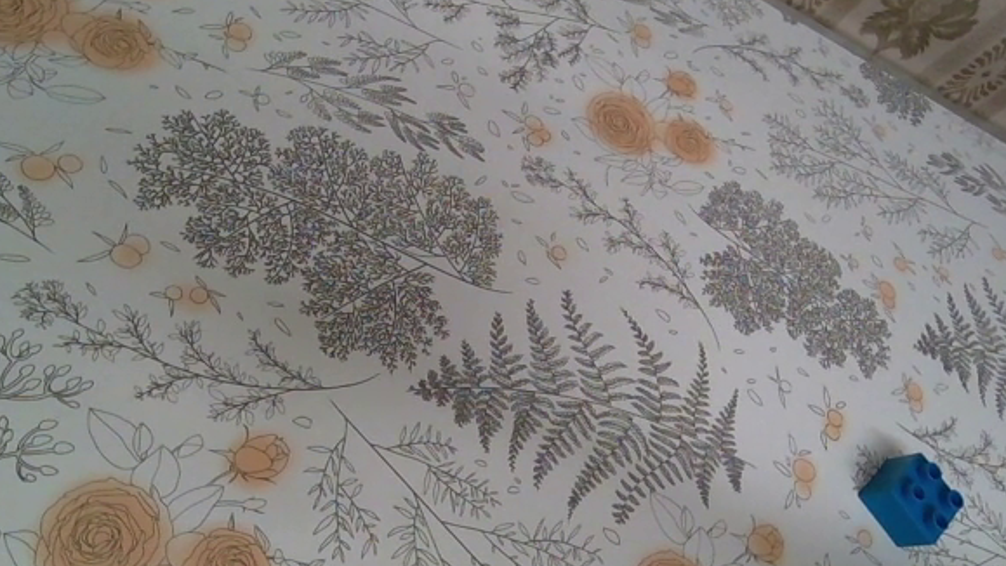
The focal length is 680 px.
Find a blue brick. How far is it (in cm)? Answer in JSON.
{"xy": [911, 500], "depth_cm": 31.2}
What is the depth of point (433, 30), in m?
0.338
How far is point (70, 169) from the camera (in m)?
0.259
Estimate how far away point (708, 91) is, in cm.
38.8
